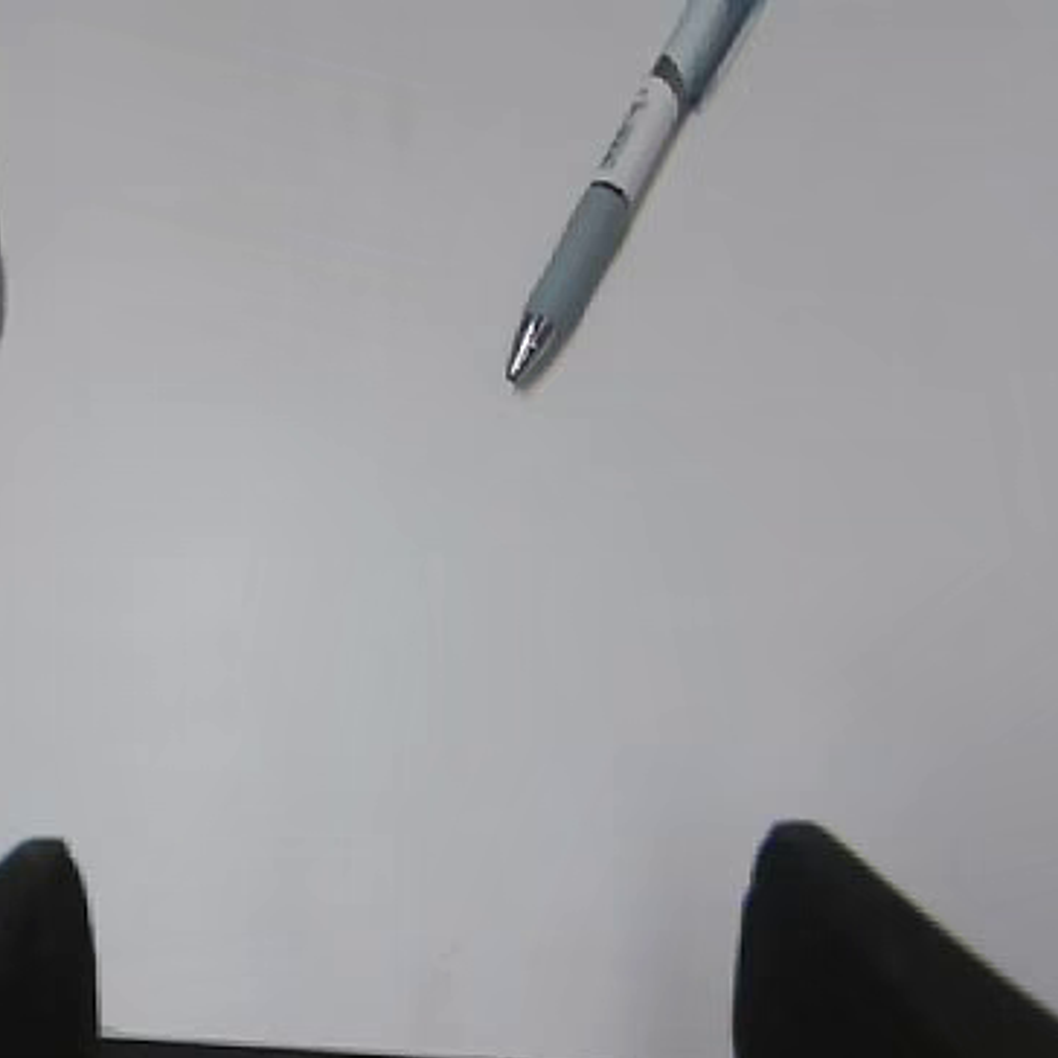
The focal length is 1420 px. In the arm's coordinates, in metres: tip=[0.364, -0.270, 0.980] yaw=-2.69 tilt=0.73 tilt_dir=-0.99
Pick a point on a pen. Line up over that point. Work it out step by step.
Pen: at (690, 56)
Going straight down, the gripper lands at: (507, 1020)
Gap right in the image ≈ 0.052 m
Gap up in the image ≈ 0.233 m
Image right, in the arm's axes = (cos(yaw), sin(yaw)) = (cos(-2.69), sin(-2.69)) = (-0.900, -0.436)
Image up, in the arm's axes = (-sin(yaw), cos(yaw)) = (0.436, -0.900)
Move = gap right × image right + gap up × image up = 0.052 × (-0.900, -0.436) + 0.233 × (0.436, -0.900) = (0.055, -0.232) m
Goal = tip + move = (0.364, -0.270) + (0.055, -0.232) = (0.419, -0.502) m
Length of the move = √(0.055² + (-0.232)²) = 0.238 m
Already lined up (within 0.02 m)? 0.238 ≥ 0.02, so no
